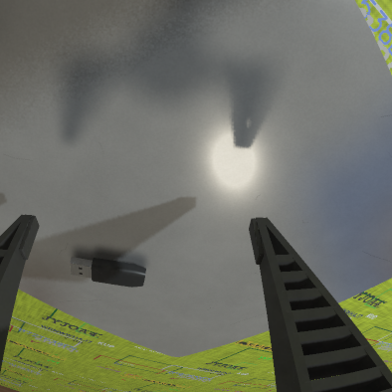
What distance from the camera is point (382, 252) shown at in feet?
0.565

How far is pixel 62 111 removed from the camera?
0.351 feet

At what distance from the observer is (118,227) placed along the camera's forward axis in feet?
0.492

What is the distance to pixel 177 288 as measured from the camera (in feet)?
0.619

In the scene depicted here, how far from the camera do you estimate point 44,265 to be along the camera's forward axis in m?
0.174

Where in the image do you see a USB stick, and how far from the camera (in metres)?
(109, 272), 0.164 metres

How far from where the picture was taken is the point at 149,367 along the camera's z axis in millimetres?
306

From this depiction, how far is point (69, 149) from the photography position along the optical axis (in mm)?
119

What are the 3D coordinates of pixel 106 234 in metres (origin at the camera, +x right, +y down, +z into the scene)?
(-0.043, 0.019, 0.154)

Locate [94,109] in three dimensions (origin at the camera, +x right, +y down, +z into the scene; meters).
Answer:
(-0.035, -0.030, 0.107)

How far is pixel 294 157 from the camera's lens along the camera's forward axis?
124 mm
